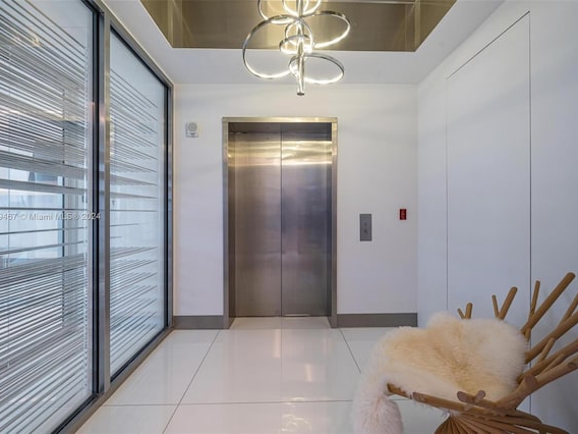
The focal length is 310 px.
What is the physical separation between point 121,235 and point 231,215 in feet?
4.10

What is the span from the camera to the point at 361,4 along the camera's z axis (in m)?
2.39

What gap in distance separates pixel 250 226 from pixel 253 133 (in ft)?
3.43

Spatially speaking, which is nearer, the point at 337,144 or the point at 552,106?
the point at 552,106

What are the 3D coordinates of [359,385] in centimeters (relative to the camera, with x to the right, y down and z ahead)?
(33, 78, 145)

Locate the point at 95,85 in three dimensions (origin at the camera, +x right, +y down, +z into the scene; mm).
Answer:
(-1199, -816, 1977)

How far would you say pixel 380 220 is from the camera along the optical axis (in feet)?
10.6

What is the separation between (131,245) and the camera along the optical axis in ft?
8.16

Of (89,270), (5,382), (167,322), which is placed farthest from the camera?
(167,322)

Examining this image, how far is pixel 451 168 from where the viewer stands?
256 centimetres

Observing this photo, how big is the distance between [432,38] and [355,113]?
1.00 metres

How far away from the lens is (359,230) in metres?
3.24

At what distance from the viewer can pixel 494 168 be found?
2.03 m

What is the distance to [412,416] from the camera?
1867 millimetres

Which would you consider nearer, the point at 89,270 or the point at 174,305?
the point at 89,270

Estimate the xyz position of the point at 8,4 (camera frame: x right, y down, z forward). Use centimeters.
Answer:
(-123, -93, 141)

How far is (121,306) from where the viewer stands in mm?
2308

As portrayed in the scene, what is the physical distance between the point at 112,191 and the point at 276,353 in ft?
5.99

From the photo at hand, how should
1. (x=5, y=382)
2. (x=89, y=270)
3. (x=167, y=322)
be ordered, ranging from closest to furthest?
1. (x=5, y=382)
2. (x=89, y=270)
3. (x=167, y=322)

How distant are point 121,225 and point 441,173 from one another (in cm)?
263

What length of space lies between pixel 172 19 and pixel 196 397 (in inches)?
106

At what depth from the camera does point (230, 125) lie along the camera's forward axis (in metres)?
3.28

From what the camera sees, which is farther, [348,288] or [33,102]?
[348,288]
